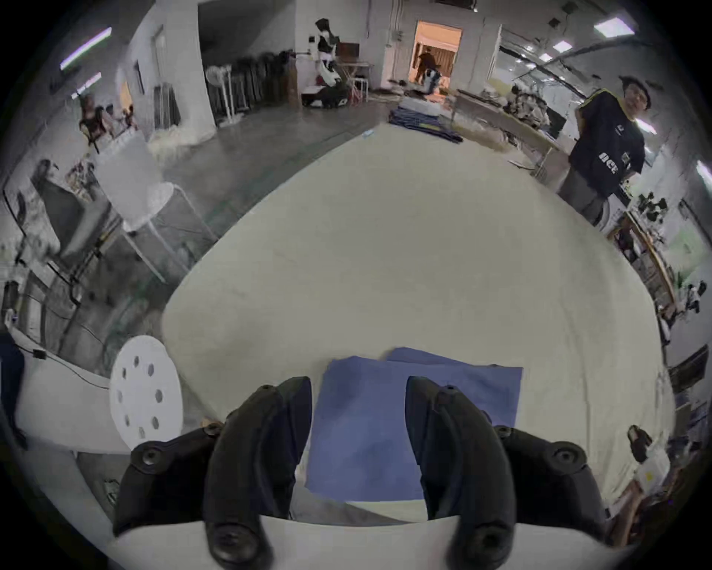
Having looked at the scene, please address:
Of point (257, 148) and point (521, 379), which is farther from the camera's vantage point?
point (257, 148)

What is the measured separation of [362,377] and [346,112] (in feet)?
11.176

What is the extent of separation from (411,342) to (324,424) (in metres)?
0.134

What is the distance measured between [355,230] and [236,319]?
21.0 cm

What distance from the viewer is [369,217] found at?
1.093 ft

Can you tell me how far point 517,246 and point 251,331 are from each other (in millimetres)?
478

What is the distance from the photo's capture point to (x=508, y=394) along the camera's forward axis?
210 mm

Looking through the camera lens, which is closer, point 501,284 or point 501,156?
point 501,284

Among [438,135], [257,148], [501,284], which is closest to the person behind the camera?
[501,284]

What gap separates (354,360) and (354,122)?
2834 millimetres

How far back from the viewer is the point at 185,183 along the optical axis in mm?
1503

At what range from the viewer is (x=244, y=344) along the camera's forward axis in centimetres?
21.6

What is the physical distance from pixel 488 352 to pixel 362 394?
6.98 inches

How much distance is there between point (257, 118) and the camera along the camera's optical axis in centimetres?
232.9

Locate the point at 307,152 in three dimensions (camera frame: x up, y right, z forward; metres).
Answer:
(1.197, -0.442, 1.627)

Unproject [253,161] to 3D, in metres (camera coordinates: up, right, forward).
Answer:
(1.142, -0.952, 1.582)

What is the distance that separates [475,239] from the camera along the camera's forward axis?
0.336m

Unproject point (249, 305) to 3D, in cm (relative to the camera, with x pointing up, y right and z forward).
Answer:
(-2.4, -13.2, 24.0)

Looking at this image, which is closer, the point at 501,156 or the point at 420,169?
the point at 420,169

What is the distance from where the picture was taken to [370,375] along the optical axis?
0.211m

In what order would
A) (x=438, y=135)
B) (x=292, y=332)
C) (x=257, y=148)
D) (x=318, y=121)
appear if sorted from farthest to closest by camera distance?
1. (x=318, y=121)
2. (x=257, y=148)
3. (x=438, y=135)
4. (x=292, y=332)

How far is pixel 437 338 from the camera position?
0.243 metres

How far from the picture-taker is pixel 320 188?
36.1 cm
